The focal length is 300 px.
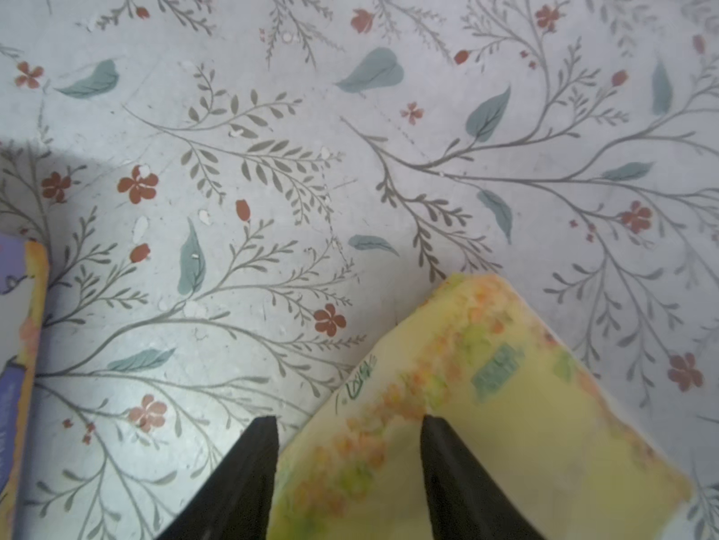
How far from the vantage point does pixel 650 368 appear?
6.21 inches

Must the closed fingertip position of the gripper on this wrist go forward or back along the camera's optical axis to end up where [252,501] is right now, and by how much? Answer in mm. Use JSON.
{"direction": "back", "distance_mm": 18}

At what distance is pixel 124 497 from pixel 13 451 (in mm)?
45

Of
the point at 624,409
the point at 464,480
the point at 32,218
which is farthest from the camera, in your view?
the point at 624,409

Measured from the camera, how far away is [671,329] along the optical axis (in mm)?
160

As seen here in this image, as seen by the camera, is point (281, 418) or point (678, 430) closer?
point (281, 418)

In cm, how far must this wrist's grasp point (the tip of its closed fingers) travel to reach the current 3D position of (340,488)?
1.7

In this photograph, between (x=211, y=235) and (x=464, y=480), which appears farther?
(x=211, y=235)

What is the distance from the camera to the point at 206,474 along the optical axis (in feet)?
0.437

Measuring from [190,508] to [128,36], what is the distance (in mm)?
183

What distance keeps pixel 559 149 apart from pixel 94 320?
23.6cm

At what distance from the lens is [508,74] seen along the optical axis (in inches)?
6.15

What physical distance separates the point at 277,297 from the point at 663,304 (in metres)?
0.194

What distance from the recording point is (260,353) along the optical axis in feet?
0.452

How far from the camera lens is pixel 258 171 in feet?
0.462

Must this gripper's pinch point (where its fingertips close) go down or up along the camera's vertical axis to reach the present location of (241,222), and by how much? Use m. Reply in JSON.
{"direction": "up", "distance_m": 0.070}

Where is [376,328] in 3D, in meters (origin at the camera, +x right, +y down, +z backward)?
(0.008, 0.026, -0.144)

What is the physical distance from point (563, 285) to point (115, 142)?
22.4 cm

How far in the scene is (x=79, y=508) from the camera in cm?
12.7

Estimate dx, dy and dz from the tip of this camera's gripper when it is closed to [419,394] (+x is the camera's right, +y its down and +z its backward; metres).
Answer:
(0.023, -0.010, -0.007)

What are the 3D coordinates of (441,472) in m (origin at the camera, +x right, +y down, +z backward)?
(0.022, 0.050, -0.083)

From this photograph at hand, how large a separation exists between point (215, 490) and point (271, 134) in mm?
131

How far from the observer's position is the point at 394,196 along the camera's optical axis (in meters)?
0.147

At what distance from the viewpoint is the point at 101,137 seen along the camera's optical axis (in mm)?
134

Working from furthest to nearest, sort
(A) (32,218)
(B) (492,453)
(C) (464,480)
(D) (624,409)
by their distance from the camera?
(D) (624,409)
(A) (32,218)
(B) (492,453)
(C) (464,480)

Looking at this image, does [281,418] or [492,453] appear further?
[281,418]

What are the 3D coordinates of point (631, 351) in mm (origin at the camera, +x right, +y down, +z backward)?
(136, 38, -157)
